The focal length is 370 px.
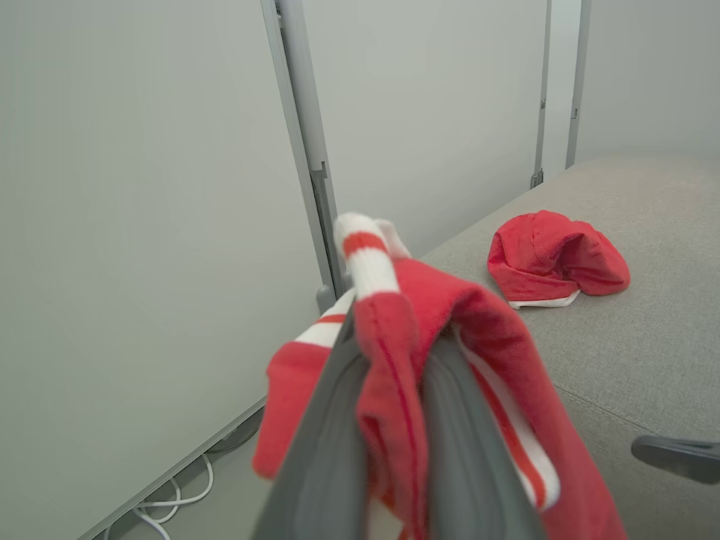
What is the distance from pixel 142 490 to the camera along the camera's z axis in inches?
25.79

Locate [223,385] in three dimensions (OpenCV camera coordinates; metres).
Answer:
(-0.251, 0.215, 0.715)

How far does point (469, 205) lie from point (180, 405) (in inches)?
36.93

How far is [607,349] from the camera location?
0.369 meters

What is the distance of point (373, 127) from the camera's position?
79.4cm

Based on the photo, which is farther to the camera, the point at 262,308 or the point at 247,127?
the point at 262,308

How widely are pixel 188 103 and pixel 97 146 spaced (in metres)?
0.133

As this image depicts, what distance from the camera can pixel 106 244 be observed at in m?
0.531

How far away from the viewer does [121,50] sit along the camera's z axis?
0.479 m

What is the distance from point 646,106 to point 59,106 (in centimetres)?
142.3

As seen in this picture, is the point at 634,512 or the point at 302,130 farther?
the point at 302,130

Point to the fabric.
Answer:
(479, 316)

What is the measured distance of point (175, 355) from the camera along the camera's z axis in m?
0.638

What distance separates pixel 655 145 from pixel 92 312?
1.491 meters

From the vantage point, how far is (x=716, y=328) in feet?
1.172

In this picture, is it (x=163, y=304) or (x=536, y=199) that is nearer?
(x=163, y=304)

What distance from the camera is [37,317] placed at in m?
0.499

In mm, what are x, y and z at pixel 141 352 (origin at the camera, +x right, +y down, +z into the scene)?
(-332, 125, 598)
